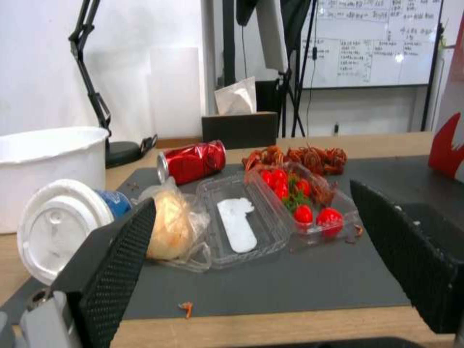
Between the plastic-wrapped bun at 171,239 and the red soda can at 189,163, the one lying at greater depth is the red soda can.
Taking its longest dimension, the red soda can at 189,163 measures about 14.6 cm.
